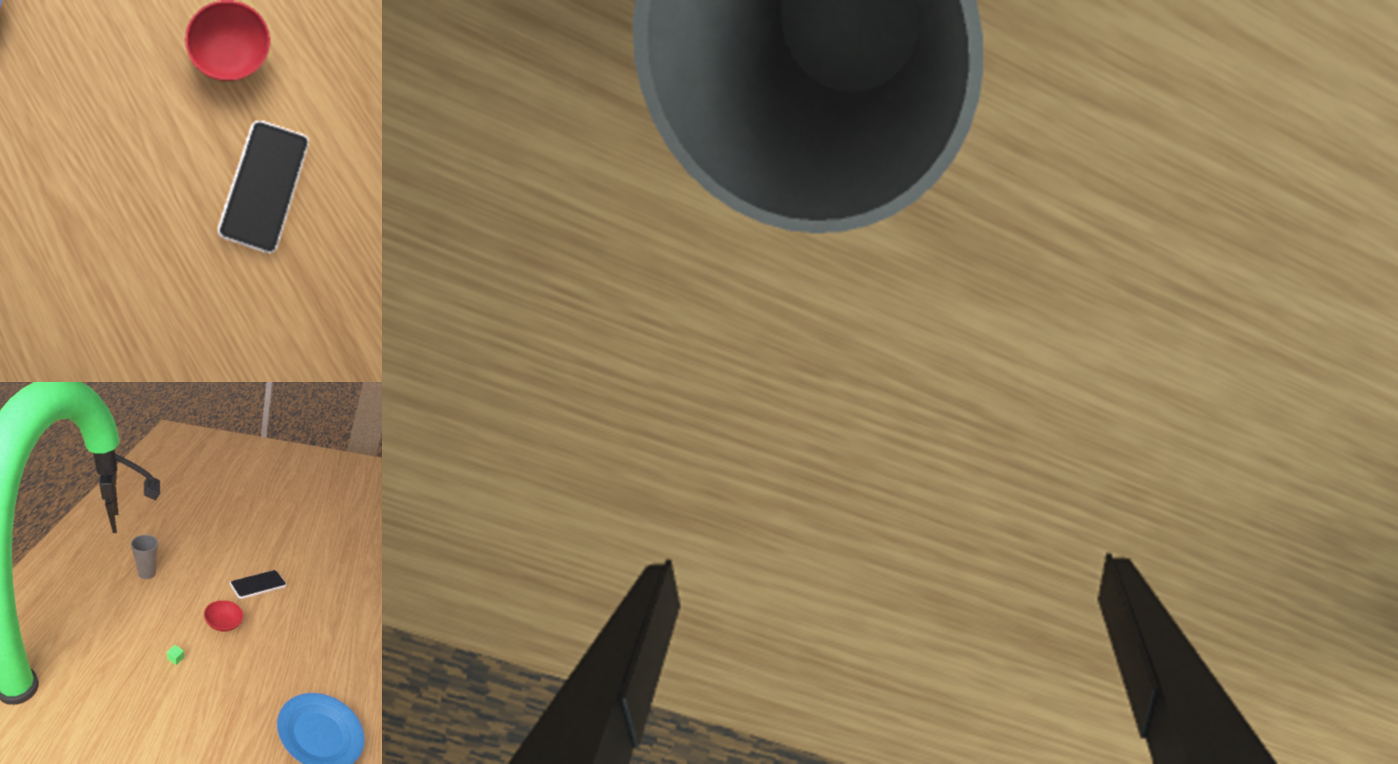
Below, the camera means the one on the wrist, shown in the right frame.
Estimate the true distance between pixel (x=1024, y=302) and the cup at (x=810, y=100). Straight line: 4 inches.
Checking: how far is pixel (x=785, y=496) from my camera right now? Somewhere near 14 inches.
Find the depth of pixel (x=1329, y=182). Pixel (x=1329, y=182) sits about 11 inches away.
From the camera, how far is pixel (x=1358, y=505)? About 14 inches from the camera.
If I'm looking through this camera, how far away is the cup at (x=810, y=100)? I'd say 10 inches.
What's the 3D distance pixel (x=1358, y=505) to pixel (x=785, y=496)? It comes to 10 inches.
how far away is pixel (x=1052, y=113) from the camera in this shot I'd say 11 inches.
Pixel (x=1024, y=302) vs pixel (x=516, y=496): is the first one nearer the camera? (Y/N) Y.
